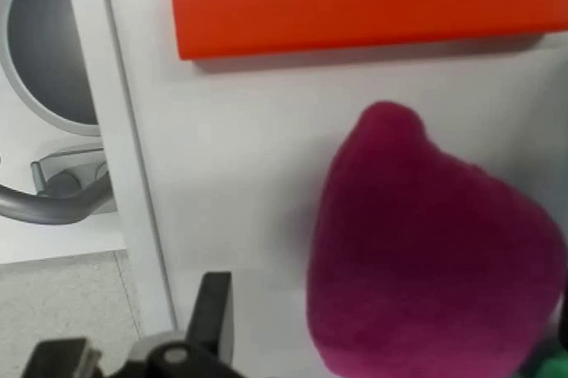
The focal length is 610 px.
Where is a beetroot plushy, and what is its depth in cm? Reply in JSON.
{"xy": [424, 280], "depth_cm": 13.2}
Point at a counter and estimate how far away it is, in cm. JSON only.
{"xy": [232, 189], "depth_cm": 16.6}
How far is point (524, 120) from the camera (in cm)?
16.1
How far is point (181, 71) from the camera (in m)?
0.158
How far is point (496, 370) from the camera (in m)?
0.138
